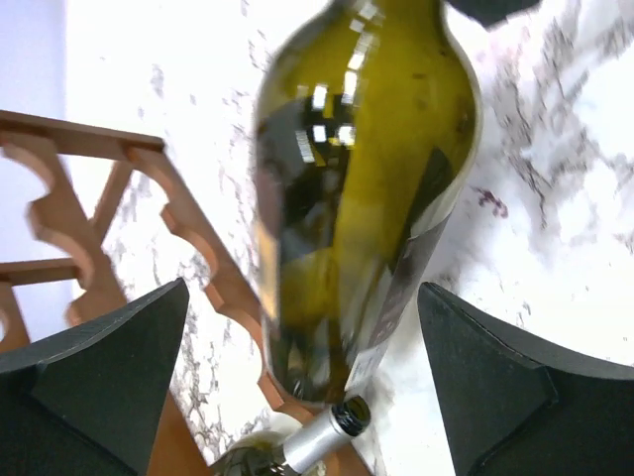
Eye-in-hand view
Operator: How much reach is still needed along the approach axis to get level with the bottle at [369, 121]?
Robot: The bottle at [369, 121] is 1.2 cm ahead.
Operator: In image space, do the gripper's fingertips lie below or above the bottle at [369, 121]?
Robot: The gripper's fingertips appear below the bottle at [369, 121] in the image.
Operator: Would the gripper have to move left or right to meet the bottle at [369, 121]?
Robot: The answer is right.
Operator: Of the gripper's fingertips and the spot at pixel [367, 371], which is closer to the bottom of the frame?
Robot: The spot at pixel [367, 371] is nearer the bottom of the frame than the gripper's fingertips.
